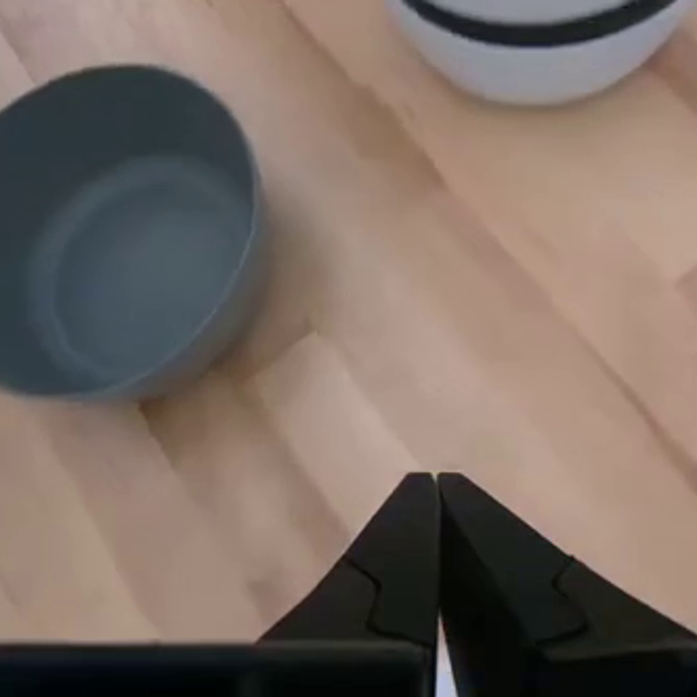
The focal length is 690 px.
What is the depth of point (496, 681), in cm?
7.2
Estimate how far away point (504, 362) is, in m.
0.304
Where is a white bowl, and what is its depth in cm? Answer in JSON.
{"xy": [513, 74], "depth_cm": 30.2}
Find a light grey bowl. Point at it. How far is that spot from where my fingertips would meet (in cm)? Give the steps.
Where the fingertips would meet: pixel (447, 498), depth ≈ 10.9 cm
Light grey bowl: pixel (97, 255), depth ≈ 35.4 cm
Ahead = object depth - fingertip depth = 35.4 - 10.9 = 24.5 cm
Right of the fingertips ≈ -15.8 cm
Down from the fingertips ≈ -8.4 cm
Total distance = √(ahead² + right² + down²) = √(24.5² + (-15.8)² + (-8.4)²) = 30.3 cm
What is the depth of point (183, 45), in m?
0.385
